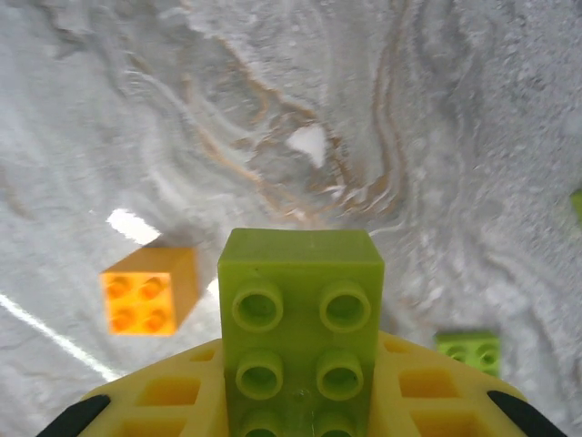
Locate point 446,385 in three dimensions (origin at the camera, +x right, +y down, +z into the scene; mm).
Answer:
(30, 32, 68)

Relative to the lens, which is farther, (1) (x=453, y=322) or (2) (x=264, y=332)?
(1) (x=453, y=322)

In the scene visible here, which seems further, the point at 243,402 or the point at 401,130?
the point at 401,130

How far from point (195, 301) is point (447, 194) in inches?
5.72

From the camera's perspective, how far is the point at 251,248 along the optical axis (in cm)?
7.2

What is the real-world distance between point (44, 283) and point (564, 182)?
28.8cm

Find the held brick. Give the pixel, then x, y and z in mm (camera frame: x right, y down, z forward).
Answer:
[148, 291], at (-66, 33, 162)

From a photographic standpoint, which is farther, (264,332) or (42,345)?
(42,345)

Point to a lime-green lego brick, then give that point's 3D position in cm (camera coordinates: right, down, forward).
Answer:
[302, 319], at (0.2, 1.9, 6.8)

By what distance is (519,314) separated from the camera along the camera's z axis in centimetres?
19.1

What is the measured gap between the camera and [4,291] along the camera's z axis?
209 millimetres

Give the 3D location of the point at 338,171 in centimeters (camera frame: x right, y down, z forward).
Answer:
(2.4, -2.4, 18.1)

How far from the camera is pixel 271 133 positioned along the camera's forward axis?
0.18 m

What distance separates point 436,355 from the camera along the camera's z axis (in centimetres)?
7.5

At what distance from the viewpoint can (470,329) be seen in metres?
0.20

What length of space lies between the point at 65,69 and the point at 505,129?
221 millimetres

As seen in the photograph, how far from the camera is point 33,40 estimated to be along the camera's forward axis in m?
0.18

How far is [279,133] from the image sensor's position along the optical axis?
0.586ft
